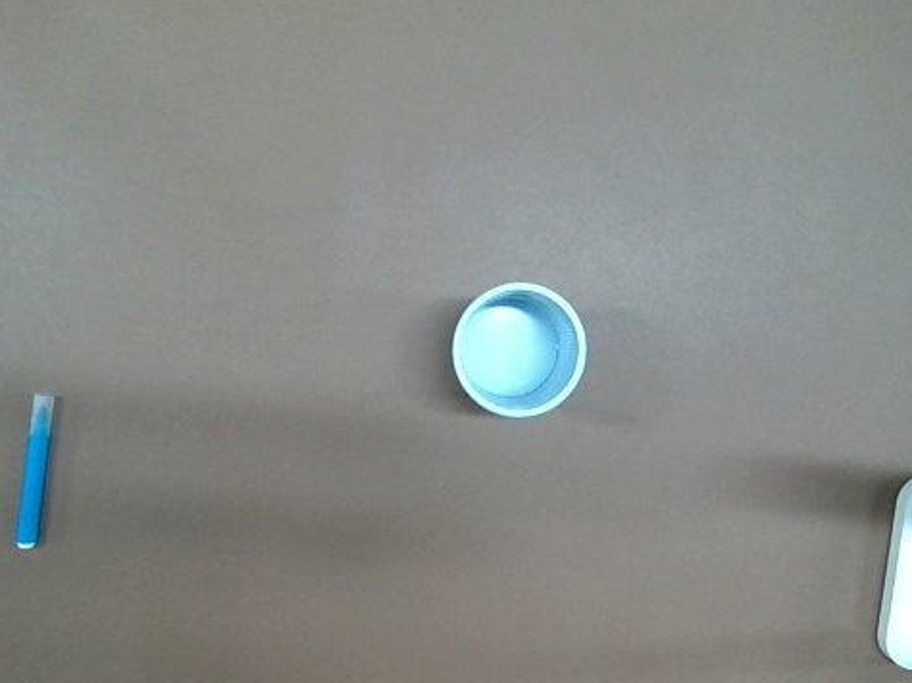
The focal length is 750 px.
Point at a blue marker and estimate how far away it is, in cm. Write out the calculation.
Pixel: (41, 410)
Endpoints: (27, 548), (44, 395)
Size in the image = sqrt((44 - 27)^2 + (548 - 395)^2) = 154 px
Real size ≈ 13.0 cm
Depth = focal length * real size / size in the image = 750 * 13.0 / 154 = 63.3 cm
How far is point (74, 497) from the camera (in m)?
0.622
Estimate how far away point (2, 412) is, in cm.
61.1
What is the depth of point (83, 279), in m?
0.591
